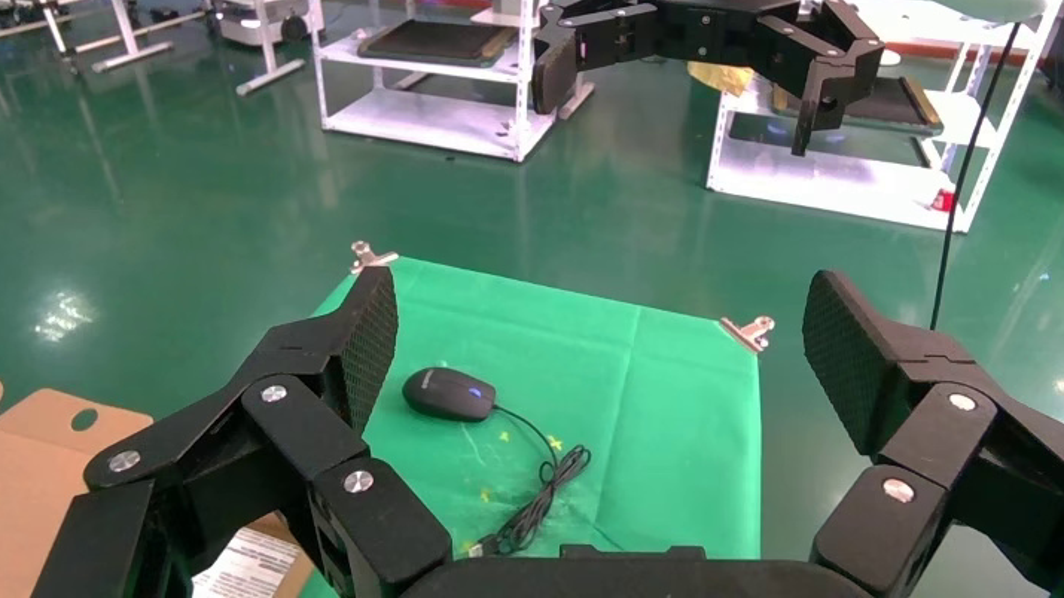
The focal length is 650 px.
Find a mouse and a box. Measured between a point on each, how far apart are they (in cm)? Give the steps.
Mouse: at (444, 393), depth ≈ 68.8 cm
Box: at (9, 460), depth ≈ 62.7 cm
Gap across the image ≈ 41.7 cm
Depth gap = 68.8 - 62.7 = 6.1 cm
Straight-line distance = √(gap across the image² + depth gap²) = √(41.7² + 6.1²) = 42.1 cm
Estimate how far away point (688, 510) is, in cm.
63.0
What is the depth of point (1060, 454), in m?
0.09
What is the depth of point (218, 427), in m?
0.10
